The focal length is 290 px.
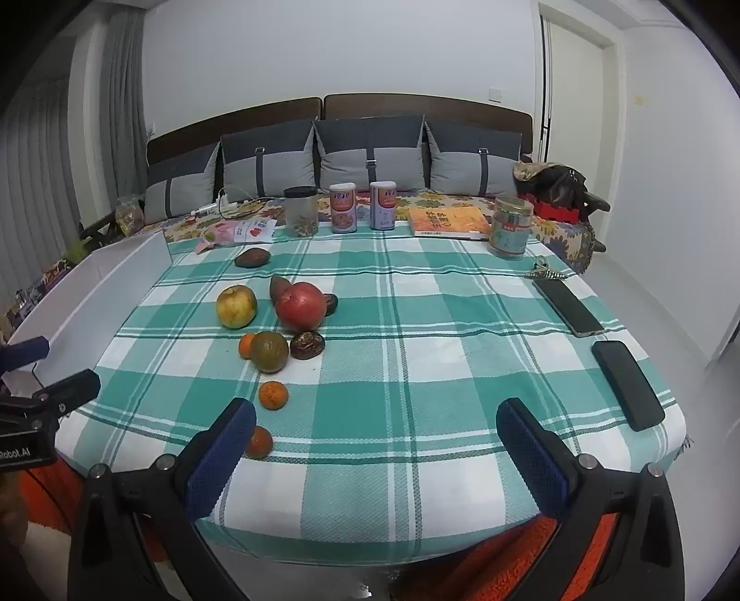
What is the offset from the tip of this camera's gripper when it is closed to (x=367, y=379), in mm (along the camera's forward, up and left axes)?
(190, -33, 9)

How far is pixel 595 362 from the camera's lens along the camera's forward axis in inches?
12.60

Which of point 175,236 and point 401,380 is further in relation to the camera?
point 175,236

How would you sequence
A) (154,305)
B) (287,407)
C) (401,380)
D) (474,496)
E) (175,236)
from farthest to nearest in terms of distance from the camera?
1. (175,236)
2. (154,305)
3. (401,380)
4. (287,407)
5. (474,496)

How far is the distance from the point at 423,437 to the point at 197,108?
2.130 meters

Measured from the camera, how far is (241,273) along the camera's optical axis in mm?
535

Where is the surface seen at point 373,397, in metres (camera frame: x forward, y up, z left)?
(0.299, -0.085, 0.001)

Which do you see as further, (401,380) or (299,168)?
(299,168)

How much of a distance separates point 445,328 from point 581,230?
120.1cm

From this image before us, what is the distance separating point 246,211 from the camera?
118.6 centimetres

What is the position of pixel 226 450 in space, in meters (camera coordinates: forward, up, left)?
(0.080, -0.045, 0.050)

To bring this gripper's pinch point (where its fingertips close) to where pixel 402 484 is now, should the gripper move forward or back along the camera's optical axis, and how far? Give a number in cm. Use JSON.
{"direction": "forward", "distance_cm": 9.0}

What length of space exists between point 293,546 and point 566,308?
513mm

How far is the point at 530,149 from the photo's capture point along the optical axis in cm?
136.1

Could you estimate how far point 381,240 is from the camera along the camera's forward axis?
2.106 feet

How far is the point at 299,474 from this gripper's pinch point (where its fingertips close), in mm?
159

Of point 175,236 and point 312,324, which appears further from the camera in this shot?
point 175,236

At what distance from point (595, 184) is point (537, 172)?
1216 mm

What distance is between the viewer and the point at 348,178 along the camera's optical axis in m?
1.333

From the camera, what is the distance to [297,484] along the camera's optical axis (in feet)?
0.713

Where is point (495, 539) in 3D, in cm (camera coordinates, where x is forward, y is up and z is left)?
(18.3, -20.2, -11.0)

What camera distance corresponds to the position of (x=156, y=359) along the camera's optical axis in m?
0.336

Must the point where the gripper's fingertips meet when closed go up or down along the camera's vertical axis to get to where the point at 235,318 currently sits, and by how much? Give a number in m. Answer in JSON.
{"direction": "up", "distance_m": 0.036}

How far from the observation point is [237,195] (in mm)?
1321

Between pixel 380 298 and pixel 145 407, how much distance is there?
38.4cm

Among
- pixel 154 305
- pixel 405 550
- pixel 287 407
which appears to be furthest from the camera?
pixel 154 305

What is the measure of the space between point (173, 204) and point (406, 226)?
1.430 m
